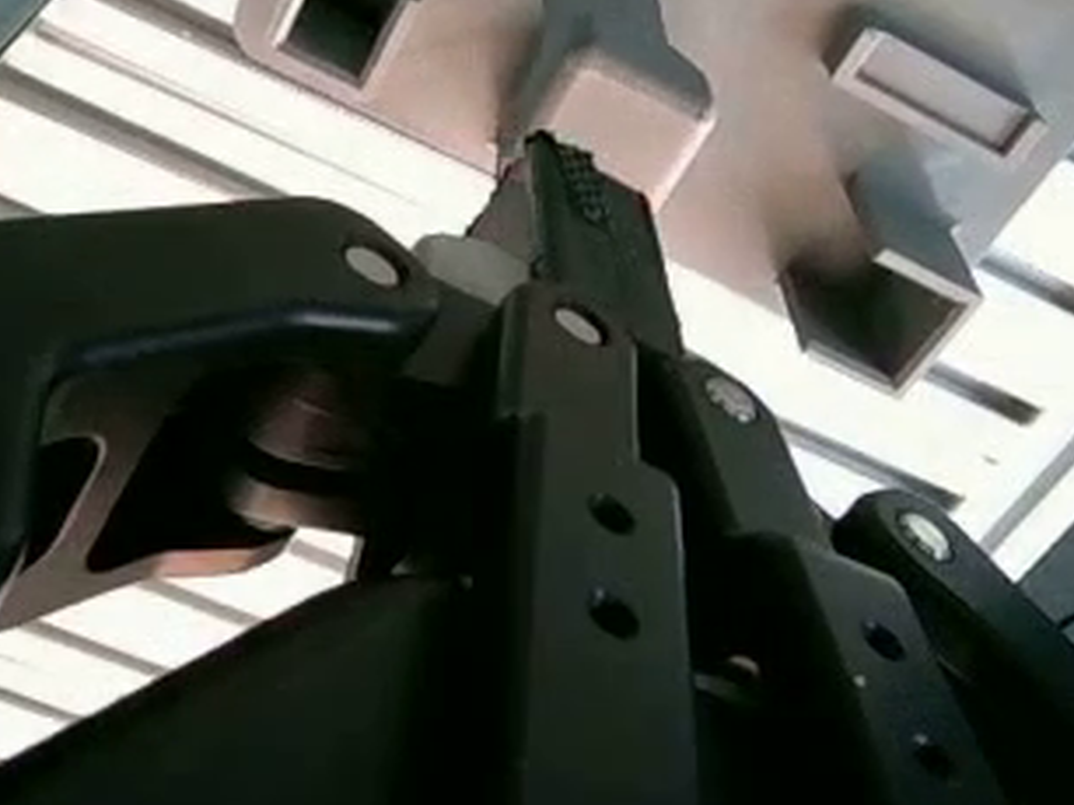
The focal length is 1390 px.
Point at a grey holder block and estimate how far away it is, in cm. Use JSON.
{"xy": [879, 323], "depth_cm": 39.2}
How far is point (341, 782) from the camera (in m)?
0.075
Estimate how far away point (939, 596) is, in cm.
11.5
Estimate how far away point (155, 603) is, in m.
0.487
